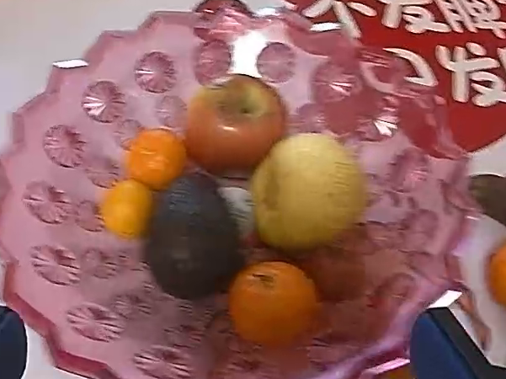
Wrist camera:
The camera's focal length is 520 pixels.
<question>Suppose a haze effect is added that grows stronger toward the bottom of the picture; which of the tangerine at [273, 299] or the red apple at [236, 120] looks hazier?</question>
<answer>The tangerine</answer>
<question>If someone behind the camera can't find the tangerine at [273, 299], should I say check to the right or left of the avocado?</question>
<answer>Right</answer>
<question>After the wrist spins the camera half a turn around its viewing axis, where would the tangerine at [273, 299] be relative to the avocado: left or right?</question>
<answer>Left</answer>
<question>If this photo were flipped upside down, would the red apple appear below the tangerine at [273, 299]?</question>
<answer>Yes</answer>
